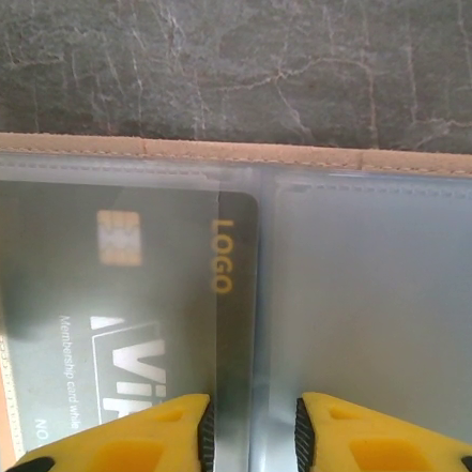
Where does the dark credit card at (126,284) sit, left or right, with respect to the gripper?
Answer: left
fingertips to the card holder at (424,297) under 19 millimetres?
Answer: no
